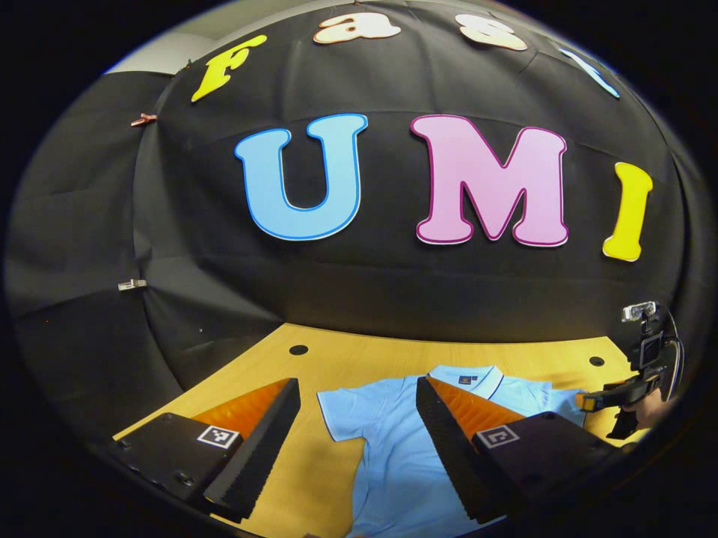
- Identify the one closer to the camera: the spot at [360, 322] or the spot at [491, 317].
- The spot at [491, 317]
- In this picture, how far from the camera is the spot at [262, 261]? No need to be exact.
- 600 mm
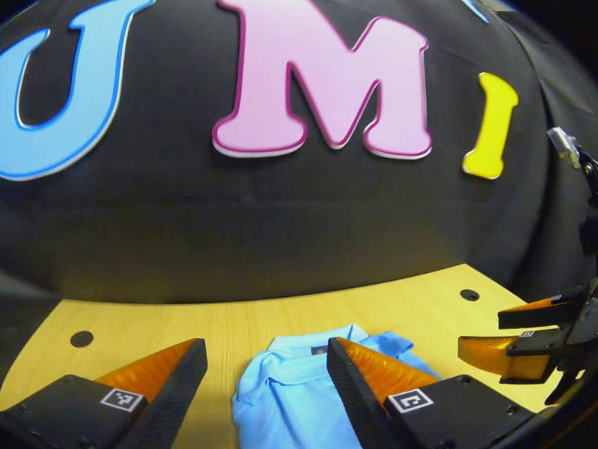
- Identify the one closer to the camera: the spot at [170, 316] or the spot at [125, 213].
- The spot at [125, 213]
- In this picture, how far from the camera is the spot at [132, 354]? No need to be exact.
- 282 mm
